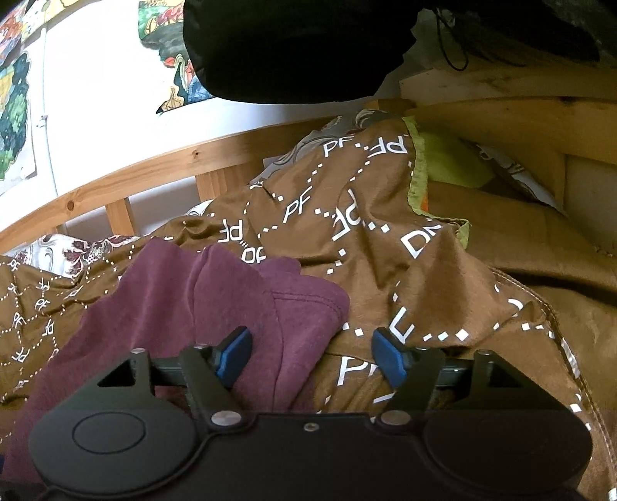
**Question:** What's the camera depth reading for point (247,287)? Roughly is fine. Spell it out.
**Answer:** one hundred fifty millimetres

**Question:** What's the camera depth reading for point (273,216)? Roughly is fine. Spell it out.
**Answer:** two hundred fifty-eight millimetres

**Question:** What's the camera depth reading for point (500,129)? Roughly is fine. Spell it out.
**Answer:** two hundred thirty-four millimetres

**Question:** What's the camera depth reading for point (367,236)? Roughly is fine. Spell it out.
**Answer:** one hundred eighty-one millimetres

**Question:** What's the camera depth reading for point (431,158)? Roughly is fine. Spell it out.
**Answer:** two hundred twenty-two millimetres

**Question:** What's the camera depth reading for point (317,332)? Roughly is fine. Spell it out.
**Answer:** one hundred twenty-nine millimetres

